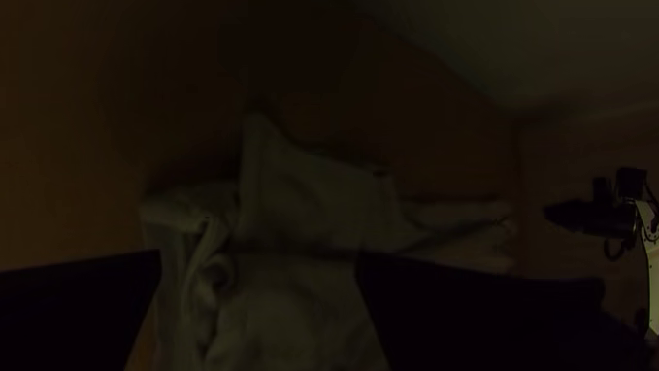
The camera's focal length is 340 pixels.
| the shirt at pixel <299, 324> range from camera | 23 cm |
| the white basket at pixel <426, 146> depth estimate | not in frame |
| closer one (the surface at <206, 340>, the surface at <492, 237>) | the surface at <206, 340> |
